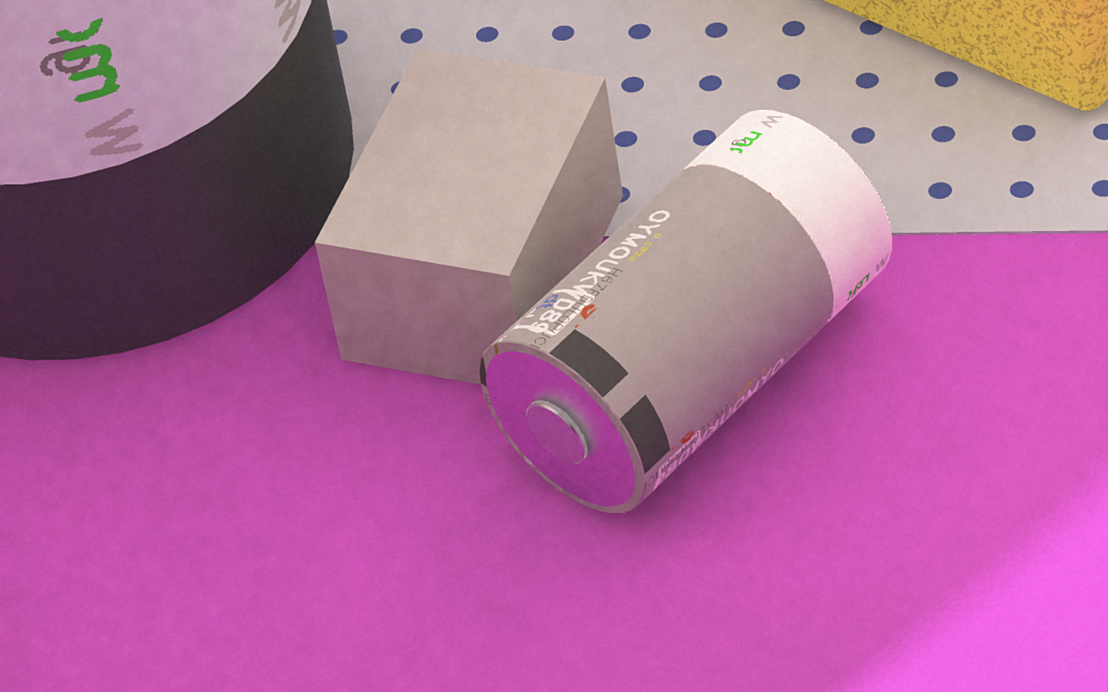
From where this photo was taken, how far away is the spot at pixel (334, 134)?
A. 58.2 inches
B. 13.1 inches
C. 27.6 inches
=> C.
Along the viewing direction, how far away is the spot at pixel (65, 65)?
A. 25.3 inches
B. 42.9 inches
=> A.
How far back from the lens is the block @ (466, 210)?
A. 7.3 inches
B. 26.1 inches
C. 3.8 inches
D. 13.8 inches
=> B.
